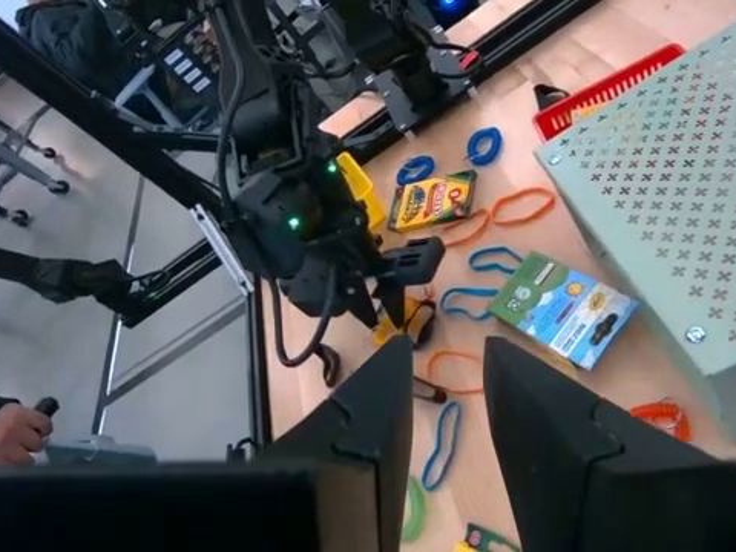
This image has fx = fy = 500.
**Give me the direct distance from the spot at x=367, y=439 to the spot at x=687, y=92. Use centimetres. Tell me briefly.**
Measured point to point, the spot at x=367, y=439 and the spot at x=687, y=92 are 37.5 cm apart.

**Give me the direct distance from the spot at x=529, y=405 to the spot at x=149, y=82. Use centimetres. Tell me briefly.**
Measured point to point, the spot at x=529, y=405 and the spot at x=149, y=82 are 251.8 cm apart.

**Give me the direct distance from the spot at x=557, y=215 to the spot at x=206, y=39. Use centimetres. Tell me briefly.**
Measured point to point, the spot at x=557, y=215 and the spot at x=206, y=39 are 178.1 cm apart.

**The spot at x=529, y=405 is how far from the camera, in centimetres? Tell me briefly.**
The camera sees the spot at x=529, y=405 at a depth of 7.6 cm.

**the depth at the spot at x=206, y=39, in centimetres? Tell me briefly.**
The z-distance from the camera to the spot at x=206, y=39 is 187.8 cm.

